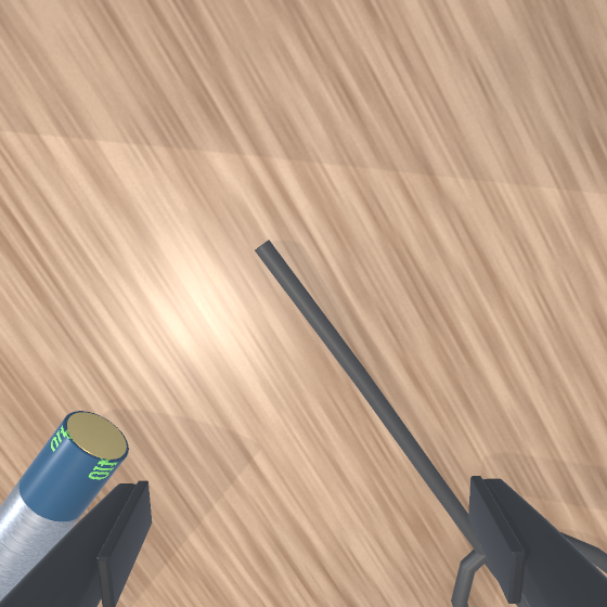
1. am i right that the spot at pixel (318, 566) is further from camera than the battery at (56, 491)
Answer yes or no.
Yes
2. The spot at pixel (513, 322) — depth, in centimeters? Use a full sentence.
The estimated depth of the spot at pixel (513, 322) from the camera is 14cm.
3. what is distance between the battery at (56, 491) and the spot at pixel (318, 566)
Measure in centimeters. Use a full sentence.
In the real scene, the battery at (56, 491) and the spot at pixel (318, 566) are separated by 8cm, point to point.
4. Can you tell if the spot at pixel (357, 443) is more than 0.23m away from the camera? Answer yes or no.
No
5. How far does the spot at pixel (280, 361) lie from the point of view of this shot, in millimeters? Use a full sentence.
From where the picture was taken, the spot at pixel (280, 361) is about 145mm away.
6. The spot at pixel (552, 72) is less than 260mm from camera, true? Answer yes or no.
Yes
